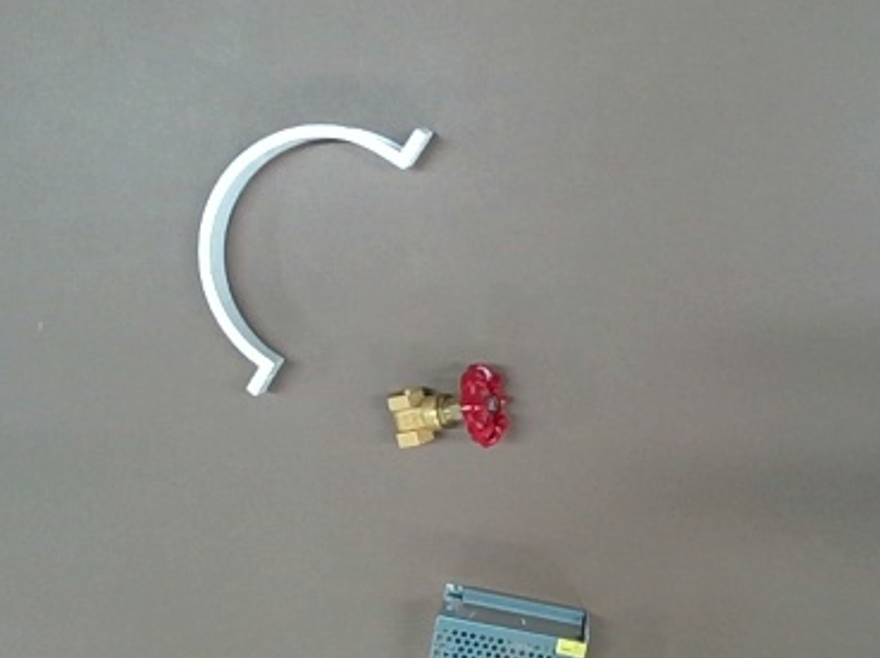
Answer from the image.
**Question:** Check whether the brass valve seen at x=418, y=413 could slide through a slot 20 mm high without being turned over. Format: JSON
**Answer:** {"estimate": false}

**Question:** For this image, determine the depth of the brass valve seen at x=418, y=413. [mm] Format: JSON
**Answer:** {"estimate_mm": 587}

